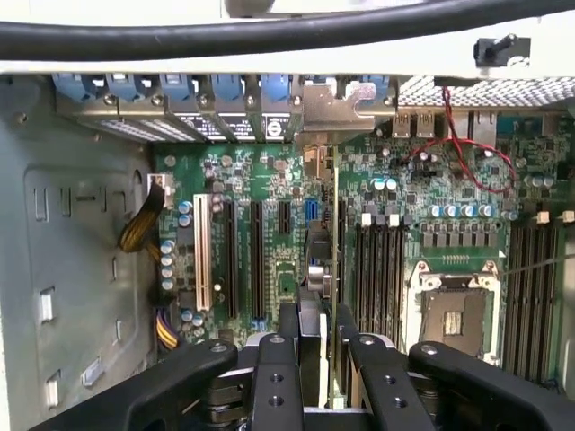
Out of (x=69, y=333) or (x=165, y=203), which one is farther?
(x=165, y=203)

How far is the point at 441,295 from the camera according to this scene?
0.917 feet

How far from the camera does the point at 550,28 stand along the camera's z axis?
4.61 inches

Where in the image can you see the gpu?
(324, 261)

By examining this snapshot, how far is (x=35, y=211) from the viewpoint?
0.141 m

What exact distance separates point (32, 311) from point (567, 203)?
35.6cm

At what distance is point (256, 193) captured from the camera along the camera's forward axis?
0.270 metres

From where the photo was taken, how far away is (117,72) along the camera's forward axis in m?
0.112

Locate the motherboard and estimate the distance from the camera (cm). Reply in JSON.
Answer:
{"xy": [269, 179], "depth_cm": 26.9}

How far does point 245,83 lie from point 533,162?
24.6 centimetres

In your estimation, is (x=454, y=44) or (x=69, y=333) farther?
(x=69, y=333)

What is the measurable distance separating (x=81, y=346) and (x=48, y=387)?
0.027 m

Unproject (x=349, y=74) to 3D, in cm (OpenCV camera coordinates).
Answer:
(2.0, -4.8, 11.6)

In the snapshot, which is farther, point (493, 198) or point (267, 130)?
point (493, 198)

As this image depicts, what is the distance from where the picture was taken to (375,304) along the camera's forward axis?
0.911ft

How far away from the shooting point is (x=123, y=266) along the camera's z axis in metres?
0.226

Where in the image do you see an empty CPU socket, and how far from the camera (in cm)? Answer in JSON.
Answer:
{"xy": [447, 314], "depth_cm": 28.3}

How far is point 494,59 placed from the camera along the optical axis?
11.7cm

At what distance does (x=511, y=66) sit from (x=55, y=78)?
0.547 ft

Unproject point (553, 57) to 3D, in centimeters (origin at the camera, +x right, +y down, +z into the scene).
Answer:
(9.0, -5.5, 11.8)
